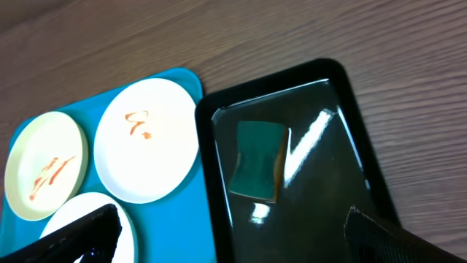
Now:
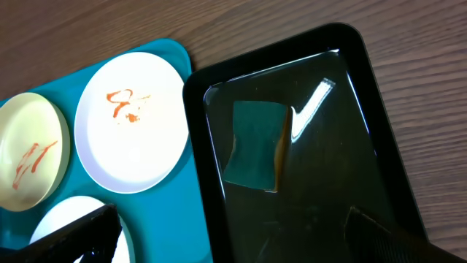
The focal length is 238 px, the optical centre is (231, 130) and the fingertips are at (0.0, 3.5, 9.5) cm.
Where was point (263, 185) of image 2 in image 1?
[263, 196]
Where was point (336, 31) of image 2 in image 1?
[324, 64]
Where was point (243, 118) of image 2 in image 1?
[246, 136]
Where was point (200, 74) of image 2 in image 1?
[210, 98]
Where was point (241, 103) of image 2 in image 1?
[245, 123]
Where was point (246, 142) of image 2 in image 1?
[249, 157]
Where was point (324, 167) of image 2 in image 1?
[317, 180]
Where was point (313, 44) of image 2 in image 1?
[306, 74]
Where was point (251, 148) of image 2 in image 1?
[253, 162]
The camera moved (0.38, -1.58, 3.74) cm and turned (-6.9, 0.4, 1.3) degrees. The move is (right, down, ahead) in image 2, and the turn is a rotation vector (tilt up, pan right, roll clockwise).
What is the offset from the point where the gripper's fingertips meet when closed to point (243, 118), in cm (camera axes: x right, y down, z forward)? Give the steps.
Match in image 1: (246, 136)
Lens distortion: small
Corrected for the turn = (246, 136) rotated by (6.9, -0.4, -1.3) degrees = (244, 107)
Parallax in y = 107 − 118 = -11 px
Pixels from centre = 107 − 130 = -23 px
Depth = (focal length × move down − pixels from centre × move ahead) / parallax = (238 × (-1.58) − (-23) × 3.74) / (-11) = (-376.04 − (-86.02)) / (-11) = -290.02 / (-11) = 26.4 cm
Right of the camera = (x − centre x) × depth / focal length = (243 − 231) × 26.4 / 238 = 1.3 cm
Down from the camera = (y − centre y) × depth / focal length = (118 − 130) × 26.4 / 238 = -1.3 cm
From the fingertips = (right, down, depth) − fingertips = (1.3, -1.3, 26.4) − (0.0, 3.5, 9.5) = (1.3, -4.8, 16.9) cm
If I closed now, would that point be between the fingertips? no
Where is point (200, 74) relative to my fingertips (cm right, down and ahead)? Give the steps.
Match in image 1: (210, 98)
Lens distortion: small
Corrected for the turn = (210, 98) rotated by (6.9, -0.4, -1.3) degrees = (207, 69)
Parallax in x = 207 − 200 = 7 px, too small to triangulate
Depth by eye ≈ 27.0 cm
Right of the camera = (x − centre x) × depth / focal length = (200 − 231) × 27.0 / 238 = -3.5 cm
Down from the camera = (y − centre y) × depth / focal length = (74 − 130) × 27.0 / 238 = -6.4 cm
From the fingertips = (right, down, depth) − fingertips = (-3.5, -6.4, 27.0) − (0.0, 3.5, 9.5) = (-3.5, -9.9, 17.5) cm
If I closed now, would that point be between the fingertips? no
